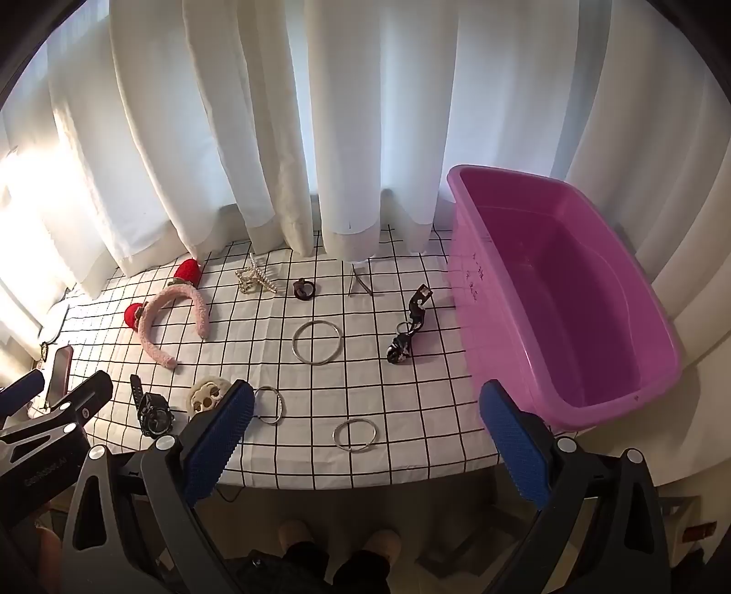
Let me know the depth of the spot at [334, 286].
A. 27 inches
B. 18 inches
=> B
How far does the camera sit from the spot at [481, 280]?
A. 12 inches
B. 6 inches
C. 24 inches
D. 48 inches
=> A
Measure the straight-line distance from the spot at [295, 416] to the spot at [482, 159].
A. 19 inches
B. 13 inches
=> A
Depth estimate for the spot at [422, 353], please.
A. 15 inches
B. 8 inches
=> A
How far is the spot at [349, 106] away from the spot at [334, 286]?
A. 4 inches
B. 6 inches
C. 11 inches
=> C
